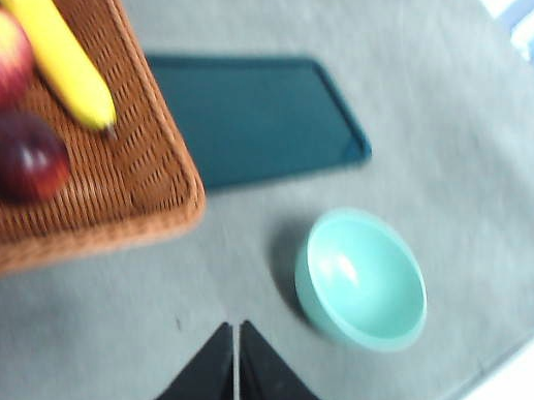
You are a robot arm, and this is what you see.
The breadth of the teal bowl is about 12.2cm.
Looking at the plum and the yellow banana, what sits nearer the lens is the plum.
Between the brown wicker basket and the flat dark tray, the one closer to the camera is the brown wicker basket.
